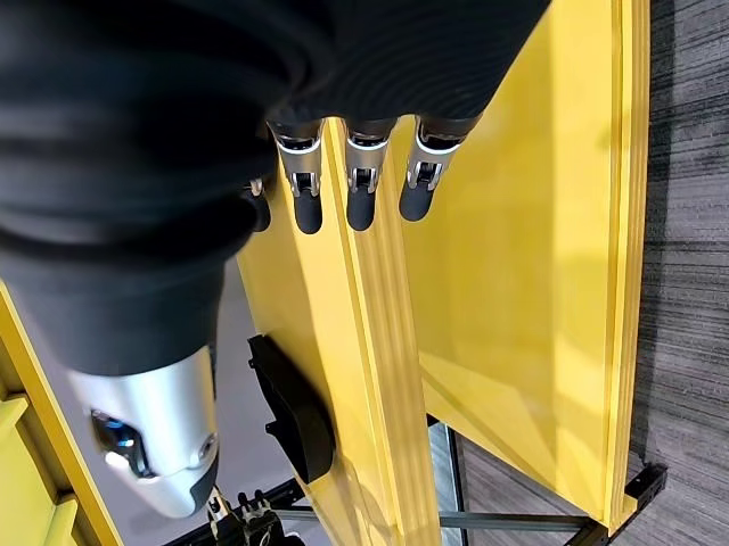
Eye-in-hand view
**How far back from the lens is point (388, 528), in centimetres? No need to be exact. Format: JSON**
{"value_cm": 29}

**Depth of point (638, 427) from the viewer, in centimetres? No need to be exact. Format: JSON**
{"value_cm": 58}

**How much greater is the camera distance to point (269, 347) than to point (410, 89), in centimetres? No need to be exact. Format: JSON**
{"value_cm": 43}

**Calculate the distance from point (478, 51) to point (537, 72). Use centimetres. No need to be exact. Format: JSON**
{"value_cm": 40}

**checking depth order, point (537, 72) or point (478, 51) nearer the camera? Format: JSON**
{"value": "point (478, 51)"}

**Need depth of point (658, 468) from the camera. Use centimetres. No need to be exact. Format: JSON**
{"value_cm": 57}

